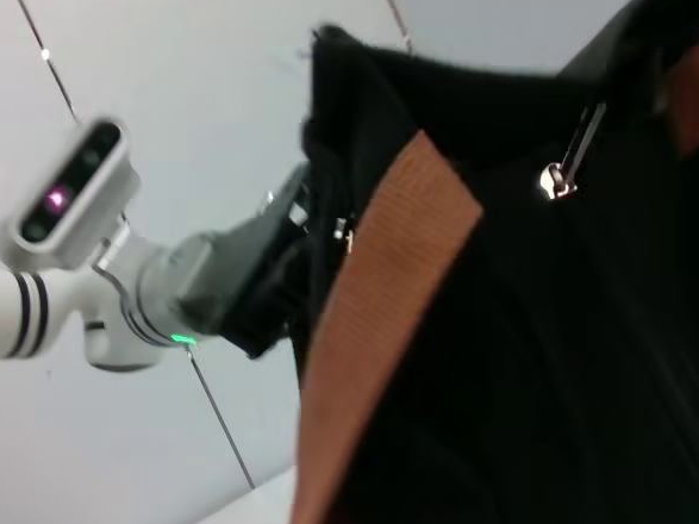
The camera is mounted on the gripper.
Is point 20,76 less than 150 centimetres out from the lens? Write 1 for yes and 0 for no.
1
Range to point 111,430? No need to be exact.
Its depth is about 76 centimetres.
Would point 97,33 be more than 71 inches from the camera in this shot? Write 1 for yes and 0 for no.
0
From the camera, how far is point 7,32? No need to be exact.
Estimated at 73 centimetres.
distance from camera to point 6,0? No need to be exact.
About 73 centimetres from the camera.
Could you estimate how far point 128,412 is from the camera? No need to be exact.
I'd estimate 77 centimetres.
